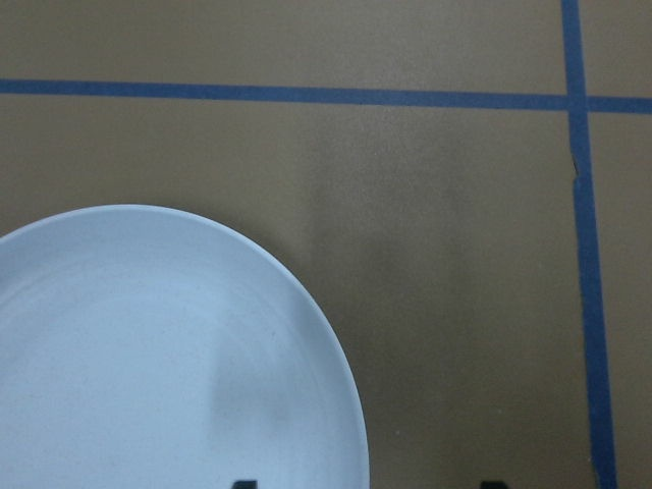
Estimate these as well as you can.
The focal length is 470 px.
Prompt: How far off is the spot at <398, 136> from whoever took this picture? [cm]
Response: Around 26 cm.

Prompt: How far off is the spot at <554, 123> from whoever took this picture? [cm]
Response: Around 25 cm.

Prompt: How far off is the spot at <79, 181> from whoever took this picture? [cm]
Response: Around 26 cm.

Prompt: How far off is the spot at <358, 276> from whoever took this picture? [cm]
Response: Around 23 cm.

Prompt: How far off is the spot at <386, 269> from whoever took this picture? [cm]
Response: Around 23 cm.

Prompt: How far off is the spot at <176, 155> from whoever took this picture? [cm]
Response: Around 26 cm.

